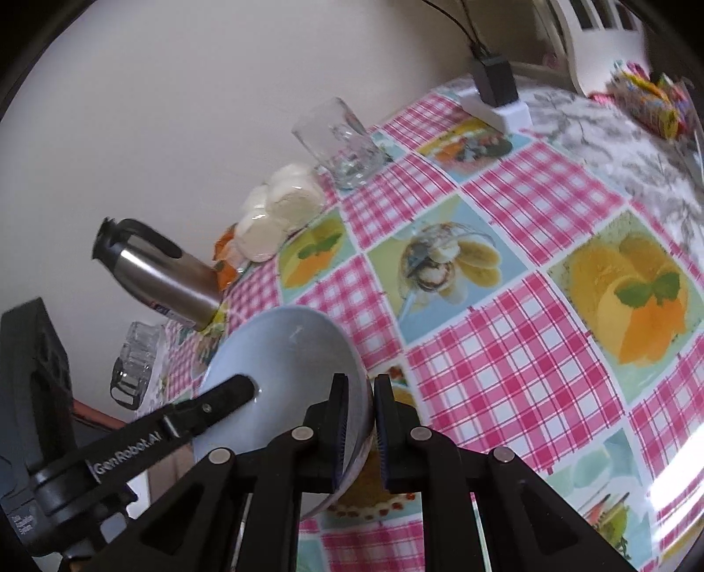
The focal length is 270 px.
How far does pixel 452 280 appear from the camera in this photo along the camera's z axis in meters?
0.207

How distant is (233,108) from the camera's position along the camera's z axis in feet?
1.167

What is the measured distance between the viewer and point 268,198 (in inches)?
13.46

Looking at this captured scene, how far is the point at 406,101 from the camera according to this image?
1.367 ft

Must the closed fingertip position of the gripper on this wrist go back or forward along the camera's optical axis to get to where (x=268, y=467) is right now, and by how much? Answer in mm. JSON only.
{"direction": "back", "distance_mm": 70}

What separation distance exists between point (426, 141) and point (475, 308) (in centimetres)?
26.2

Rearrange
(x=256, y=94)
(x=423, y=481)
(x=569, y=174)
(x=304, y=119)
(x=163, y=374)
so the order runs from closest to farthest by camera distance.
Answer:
1. (x=423, y=481)
2. (x=569, y=174)
3. (x=304, y=119)
4. (x=256, y=94)
5. (x=163, y=374)

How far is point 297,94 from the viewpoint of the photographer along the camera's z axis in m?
0.369

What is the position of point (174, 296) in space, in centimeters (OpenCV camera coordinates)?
(-31.2, -2.4, 38.8)

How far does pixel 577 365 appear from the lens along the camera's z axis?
4.99 inches

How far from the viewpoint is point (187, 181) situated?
428 millimetres

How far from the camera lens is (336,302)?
10.69 inches

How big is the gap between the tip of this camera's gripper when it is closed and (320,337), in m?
0.032

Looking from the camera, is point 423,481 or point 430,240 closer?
point 423,481

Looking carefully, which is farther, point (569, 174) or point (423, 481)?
point (569, 174)

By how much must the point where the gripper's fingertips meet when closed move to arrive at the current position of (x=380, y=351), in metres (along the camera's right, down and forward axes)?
(0.018, -0.003, 0.090)

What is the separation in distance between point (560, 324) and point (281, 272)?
0.325m

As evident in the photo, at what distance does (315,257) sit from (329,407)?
0.837ft

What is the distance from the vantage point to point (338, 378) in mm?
108

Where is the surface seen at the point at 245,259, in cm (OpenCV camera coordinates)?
(-18.3, -8.3, 41.5)

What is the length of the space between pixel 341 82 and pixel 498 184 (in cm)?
37.4

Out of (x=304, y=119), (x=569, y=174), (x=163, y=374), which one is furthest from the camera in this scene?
(x=163, y=374)

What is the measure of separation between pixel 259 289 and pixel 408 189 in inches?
9.54

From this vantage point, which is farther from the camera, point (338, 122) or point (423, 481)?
point (338, 122)

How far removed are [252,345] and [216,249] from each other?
0.403 m

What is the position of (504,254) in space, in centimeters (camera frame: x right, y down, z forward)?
(11.6, -4.4, 18.8)

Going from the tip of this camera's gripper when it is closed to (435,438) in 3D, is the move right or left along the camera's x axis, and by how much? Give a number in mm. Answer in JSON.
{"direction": "right", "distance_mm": 23}
